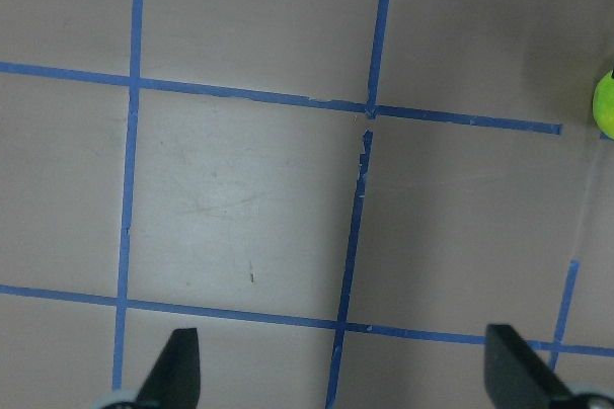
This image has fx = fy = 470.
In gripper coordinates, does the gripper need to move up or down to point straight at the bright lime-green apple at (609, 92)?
up
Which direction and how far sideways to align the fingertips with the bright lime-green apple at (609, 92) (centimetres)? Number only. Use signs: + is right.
+27.1
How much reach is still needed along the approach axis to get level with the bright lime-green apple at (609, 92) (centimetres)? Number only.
28.2
